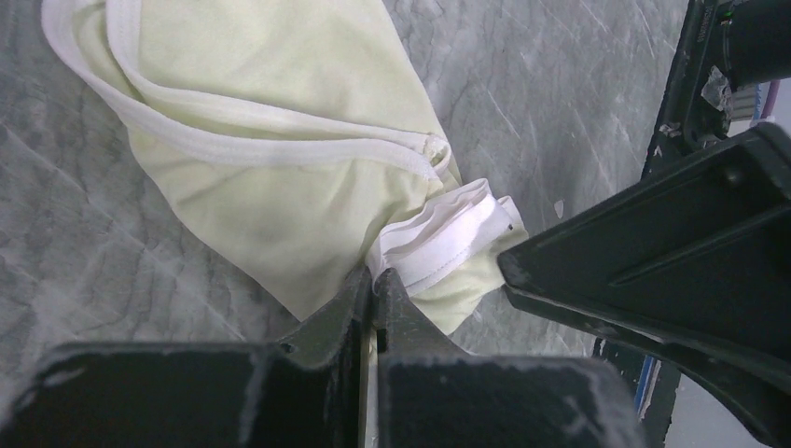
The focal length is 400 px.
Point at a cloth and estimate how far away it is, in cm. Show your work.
Location: (262, 92)
Edges: (179, 217), (403, 51)
Apparent size = √((403 - 179)² + (217 - 51)²) = 279 px
Actual size ≈ 10.0 cm
Distance = focal length · actual size / apparent size = 400 · 10.0 / 279 = 14.3 cm
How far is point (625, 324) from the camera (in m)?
0.123
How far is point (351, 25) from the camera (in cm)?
14.4
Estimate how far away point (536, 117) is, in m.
0.213
